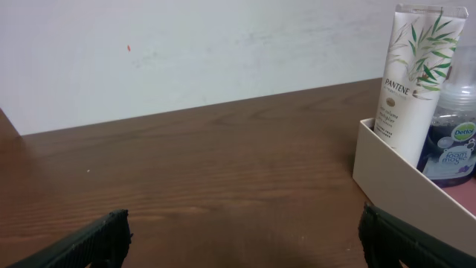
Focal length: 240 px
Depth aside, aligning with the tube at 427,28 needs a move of 16 cm to the right and 6 cm up.
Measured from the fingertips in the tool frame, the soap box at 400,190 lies 16 cm to the right, 8 cm down and 11 cm forward.
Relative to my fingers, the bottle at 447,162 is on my right.
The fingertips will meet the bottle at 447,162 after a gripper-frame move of 24 cm to the right, 8 cm down and 16 cm forward.
